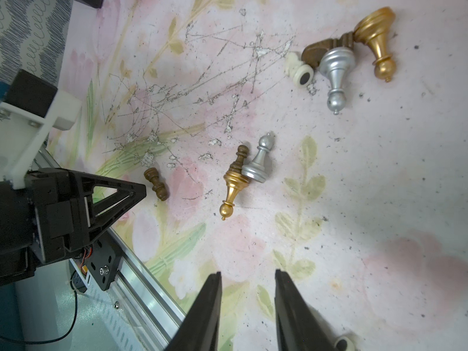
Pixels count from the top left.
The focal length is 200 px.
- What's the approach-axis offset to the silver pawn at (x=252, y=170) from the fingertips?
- 8.9 cm more.
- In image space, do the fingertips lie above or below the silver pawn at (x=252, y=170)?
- The fingertips appear below the silver pawn at (x=252, y=170) in the 2D image.
